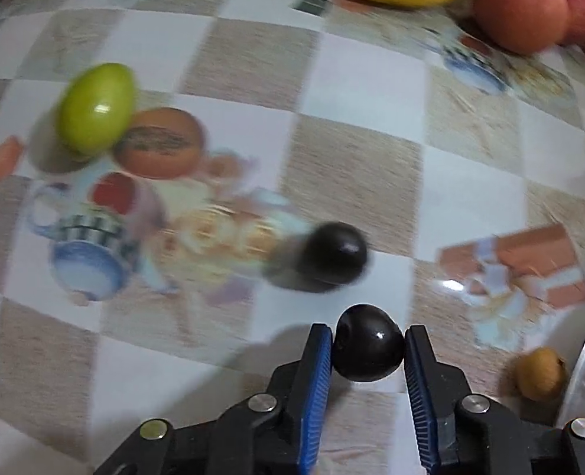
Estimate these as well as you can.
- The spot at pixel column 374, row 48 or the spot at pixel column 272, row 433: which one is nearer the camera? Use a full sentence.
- Of the two, the spot at pixel column 374, row 48 and the spot at pixel column 272, row 433, the one nearest the camera is the spot at pixel column 272, row 433.
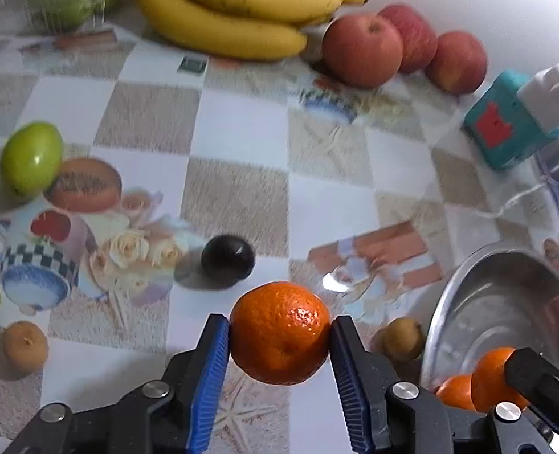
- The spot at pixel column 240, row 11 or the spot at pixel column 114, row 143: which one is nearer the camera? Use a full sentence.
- Of the two, the spot at pixel column 240, row 11 and the spot at pixel column 114, row 143, the one nearest the camera is the spot at pixel column 114, row 143.
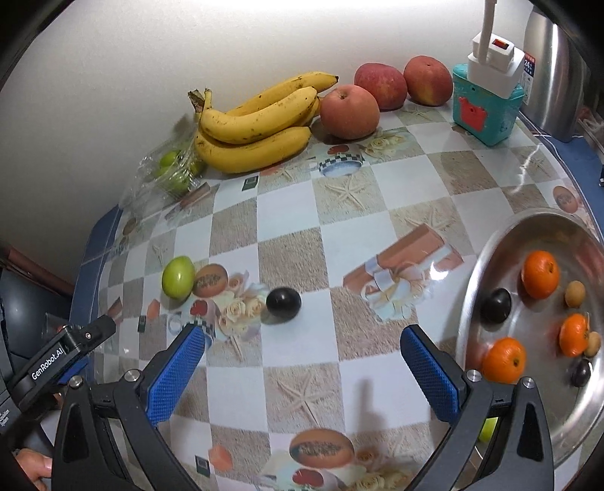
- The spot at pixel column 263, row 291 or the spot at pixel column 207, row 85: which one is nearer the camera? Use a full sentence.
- Of the two, the spot at pixel column 263, row 291 and the spot at pixel column 207, row 85, the one nearest the camera is the spot at pixel column 263, row 291.
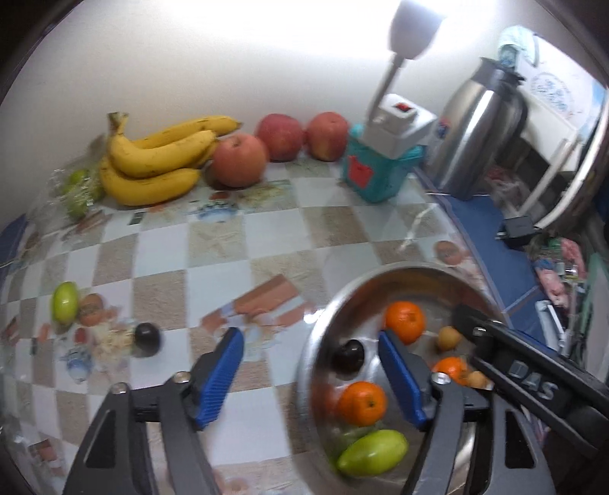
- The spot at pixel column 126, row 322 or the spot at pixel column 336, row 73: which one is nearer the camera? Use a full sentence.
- Of the two, the spot at pixel column 126, row 322 and the spot at pixel column 336, row 73, the one nearest the camera is the spot at pixel column 126, row 322.
